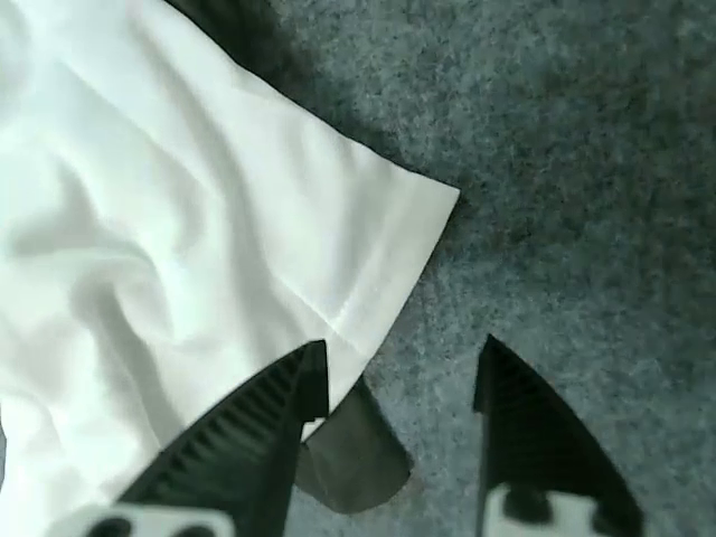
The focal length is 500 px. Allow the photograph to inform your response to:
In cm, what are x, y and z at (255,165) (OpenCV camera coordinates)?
(-3.1, -3.3, 15.8)

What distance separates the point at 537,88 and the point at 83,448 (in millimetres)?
192

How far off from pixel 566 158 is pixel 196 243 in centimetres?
12.0

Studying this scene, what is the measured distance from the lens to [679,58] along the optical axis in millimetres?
152

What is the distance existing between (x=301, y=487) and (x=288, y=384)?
0.325 feet

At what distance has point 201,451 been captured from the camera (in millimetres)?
91

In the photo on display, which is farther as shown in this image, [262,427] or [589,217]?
[589,217]

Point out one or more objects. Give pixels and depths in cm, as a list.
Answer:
- white shirt (168,246): 15.7 cm

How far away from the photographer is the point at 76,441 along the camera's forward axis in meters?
0.17

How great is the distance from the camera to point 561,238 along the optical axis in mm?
165

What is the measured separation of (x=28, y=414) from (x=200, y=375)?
0.07 metres

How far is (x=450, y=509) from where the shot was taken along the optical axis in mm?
183

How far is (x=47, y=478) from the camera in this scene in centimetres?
19.0

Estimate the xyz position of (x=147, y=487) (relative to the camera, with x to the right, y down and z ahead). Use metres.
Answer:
(-0.034, 0.035, 0.082)

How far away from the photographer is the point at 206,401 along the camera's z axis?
6.88 inches

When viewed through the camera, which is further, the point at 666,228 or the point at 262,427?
the point at 666,228

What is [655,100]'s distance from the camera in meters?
0.15

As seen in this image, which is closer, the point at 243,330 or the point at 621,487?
the point at 621,487
